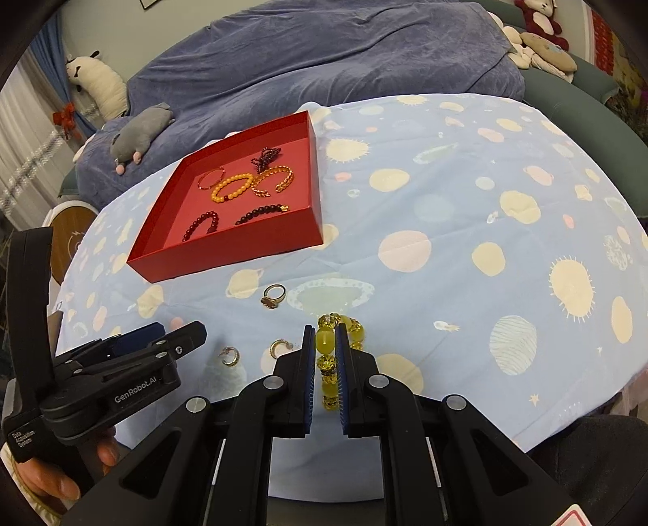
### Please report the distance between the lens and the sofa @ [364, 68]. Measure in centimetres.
About 74.8 cm.

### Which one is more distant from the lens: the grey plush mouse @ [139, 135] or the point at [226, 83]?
The point at [226, 83].

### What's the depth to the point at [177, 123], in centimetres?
About 95.2 cm.

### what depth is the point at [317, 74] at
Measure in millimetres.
About 772 mm.

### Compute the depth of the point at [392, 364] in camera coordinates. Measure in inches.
About 6.6 in.

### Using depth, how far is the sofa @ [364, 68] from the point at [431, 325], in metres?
About 1.030 m.

